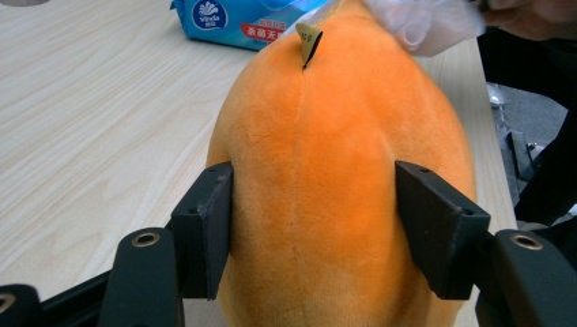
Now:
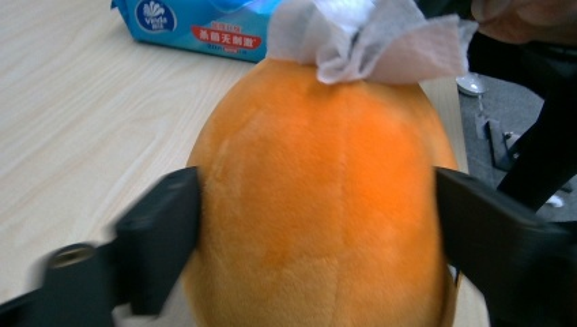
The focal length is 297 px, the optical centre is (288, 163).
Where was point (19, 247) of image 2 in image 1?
[107, 199]
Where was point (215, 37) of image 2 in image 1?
[262, 33]
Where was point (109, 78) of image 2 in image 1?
[168, 68]
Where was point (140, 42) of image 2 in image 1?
[192, 40]
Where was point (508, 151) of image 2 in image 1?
[532, 162]
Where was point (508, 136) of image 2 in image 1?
[532, 147]
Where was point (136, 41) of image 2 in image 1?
[189, 39]
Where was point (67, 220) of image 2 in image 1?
[143, 180]
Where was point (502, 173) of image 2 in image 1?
[524, 184]
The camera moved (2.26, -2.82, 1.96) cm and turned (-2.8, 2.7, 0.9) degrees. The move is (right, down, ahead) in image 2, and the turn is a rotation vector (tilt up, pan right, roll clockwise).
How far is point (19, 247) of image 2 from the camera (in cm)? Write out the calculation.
Match in image 1: (107, 199)
Lens distortion: small
Without the rotation = (107, 199) rotated by (2.8, -2.7, -0.9) degrees = (89, 188)
Parallax in x = 89 − 19 = 70 px
Pixels from centre = 89 − 288 = -199 px
Depth = (focal length × move right − pixels from centre × move ahead) / parallax = (297 × 2.26 − (-199) × 1.96) / 70 = (671.22 − (-390.04)) / 70 = 1061.26 / 70 = 15.2 cm
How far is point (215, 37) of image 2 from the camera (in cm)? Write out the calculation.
Match in image 1: (262, 33)
Lens distortion: small
Without the rotation = (262, 33) rotated by (2.8, -2.7, -0.9) degrees = (245, 15)
Parallax in x = 245 − 215 = 30 px
Pixels from centre = 245 − 288 = -43 px
Depth = (focal length × move right − pixels from centre × move ahead) / parallax = (297 × 2.26 − (-43) × 1.96) / 30 = (671.22 − (-84.28)) / 30 = 755.5 / 30 = 25.2 cm
